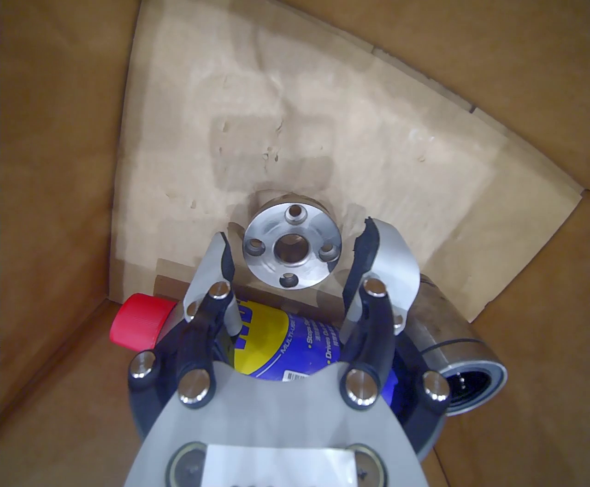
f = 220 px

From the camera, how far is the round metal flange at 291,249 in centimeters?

13.0 centimeters

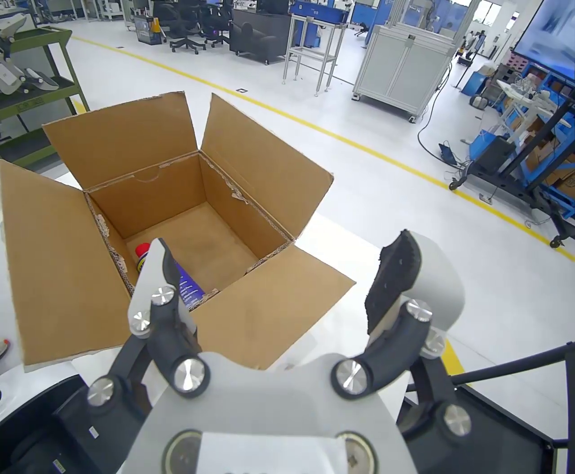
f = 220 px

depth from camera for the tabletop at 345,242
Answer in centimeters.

56.4 centimeters

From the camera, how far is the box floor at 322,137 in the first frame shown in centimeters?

11.8 centimeters

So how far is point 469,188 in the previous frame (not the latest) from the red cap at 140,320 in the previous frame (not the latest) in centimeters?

21.1 centimeters

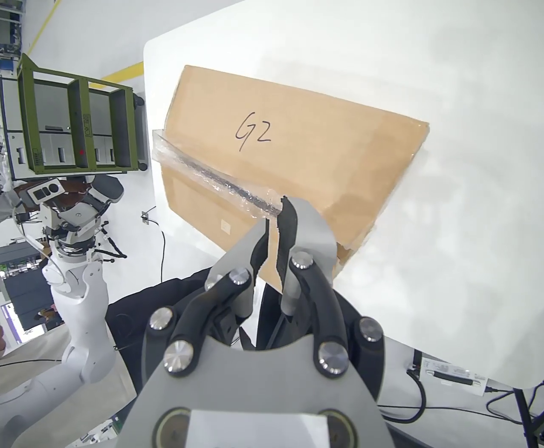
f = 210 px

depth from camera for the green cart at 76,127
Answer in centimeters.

128.0 centimeters

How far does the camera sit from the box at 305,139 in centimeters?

20.2 centimeters

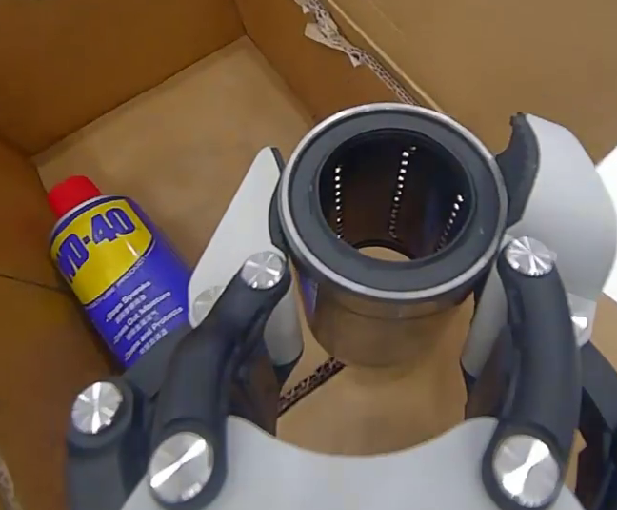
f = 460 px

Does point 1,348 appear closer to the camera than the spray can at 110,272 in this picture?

Yes

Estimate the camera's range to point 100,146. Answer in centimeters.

39.9 centimeters

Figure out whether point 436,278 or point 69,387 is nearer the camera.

Point 436,278

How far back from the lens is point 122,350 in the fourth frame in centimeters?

30.0 centimeters

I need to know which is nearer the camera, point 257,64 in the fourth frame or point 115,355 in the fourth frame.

Point 115,355 in the fourth frame

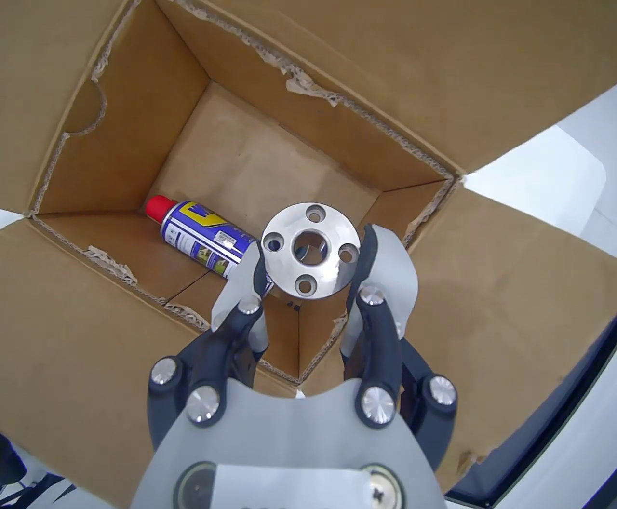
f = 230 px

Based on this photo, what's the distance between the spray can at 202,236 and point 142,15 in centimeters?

21.3 centimeters

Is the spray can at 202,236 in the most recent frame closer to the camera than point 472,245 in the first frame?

No

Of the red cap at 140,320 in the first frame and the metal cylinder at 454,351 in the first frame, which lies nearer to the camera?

The metal cylinder

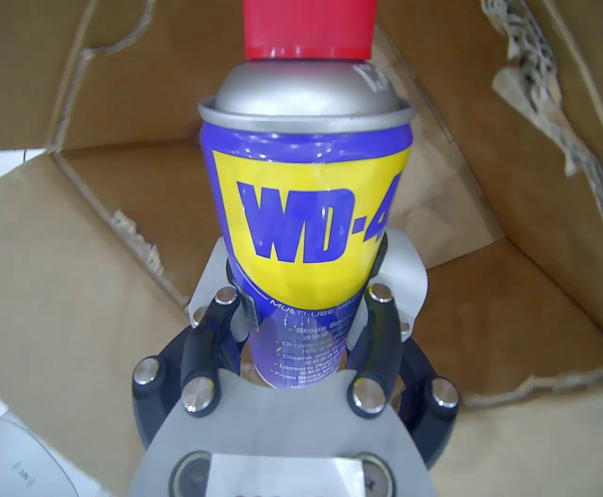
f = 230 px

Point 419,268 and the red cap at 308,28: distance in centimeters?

8.8 centimeters

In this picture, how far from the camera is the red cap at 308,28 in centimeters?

4.9 centimeters

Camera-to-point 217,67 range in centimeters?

20.0 centimeters

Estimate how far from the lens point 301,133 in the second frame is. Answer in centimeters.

216.8 centimeters

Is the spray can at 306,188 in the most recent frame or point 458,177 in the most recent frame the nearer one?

The spray can at 306,188 in the most recent frame

